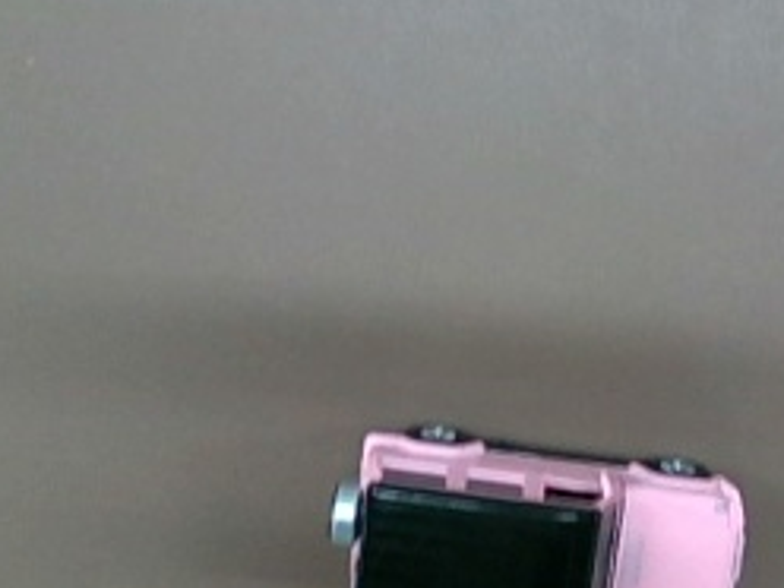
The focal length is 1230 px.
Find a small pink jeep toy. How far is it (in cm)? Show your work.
Position in the image: (475, 535)
Edges: (332, 508), (736, 565)
Size in pixels = √((736 - 332)² + (565 - 508)²) = 408 px
Actual size ≈ 12.9 cm
Distance = focal length · actual size / size in pixels = 1230 · 12.9 / 408 = 38.9 cm
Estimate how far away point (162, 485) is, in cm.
41.3
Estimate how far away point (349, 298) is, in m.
0.405
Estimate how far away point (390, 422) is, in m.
0.411
